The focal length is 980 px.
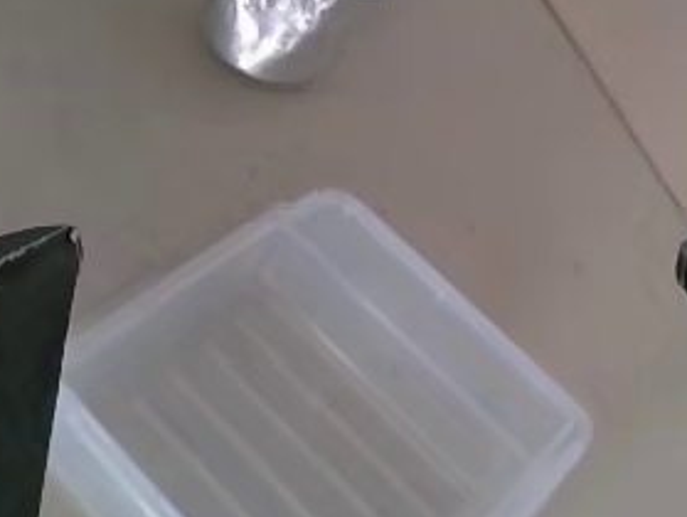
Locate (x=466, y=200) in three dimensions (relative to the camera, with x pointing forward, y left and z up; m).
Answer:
(0.351, -0.044, 0.021)

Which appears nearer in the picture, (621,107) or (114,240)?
(114,240)

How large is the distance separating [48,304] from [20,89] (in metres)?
0.233

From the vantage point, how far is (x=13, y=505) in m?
0.082

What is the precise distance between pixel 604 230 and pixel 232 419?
0.553 ft

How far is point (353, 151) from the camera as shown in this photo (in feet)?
1.130

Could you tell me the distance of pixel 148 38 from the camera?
33.9 centimetres

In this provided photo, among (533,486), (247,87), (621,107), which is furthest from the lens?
(621,107)

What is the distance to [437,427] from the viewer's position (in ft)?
0.954

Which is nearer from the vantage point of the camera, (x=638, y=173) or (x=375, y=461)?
(x=375, y=461)

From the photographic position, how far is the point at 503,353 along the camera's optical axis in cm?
27.0

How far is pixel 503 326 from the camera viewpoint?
0.324 m

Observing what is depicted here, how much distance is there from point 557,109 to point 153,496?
0.826 ft

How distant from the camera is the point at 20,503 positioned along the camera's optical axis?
0.084 meters

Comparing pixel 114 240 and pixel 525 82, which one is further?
pixel 525 82

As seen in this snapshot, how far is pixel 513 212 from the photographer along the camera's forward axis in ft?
1.164

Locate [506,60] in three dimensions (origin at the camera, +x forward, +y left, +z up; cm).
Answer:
(40.6, -6.8, 8.3)

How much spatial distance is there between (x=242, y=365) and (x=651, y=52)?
268 mm

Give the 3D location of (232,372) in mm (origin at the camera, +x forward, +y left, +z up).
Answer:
(278, 31, -32)

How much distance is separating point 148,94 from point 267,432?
12.3 centimetres

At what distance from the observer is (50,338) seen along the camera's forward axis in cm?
9.2

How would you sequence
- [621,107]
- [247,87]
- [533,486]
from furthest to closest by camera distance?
[621,107] > [247,87] > [533,486]
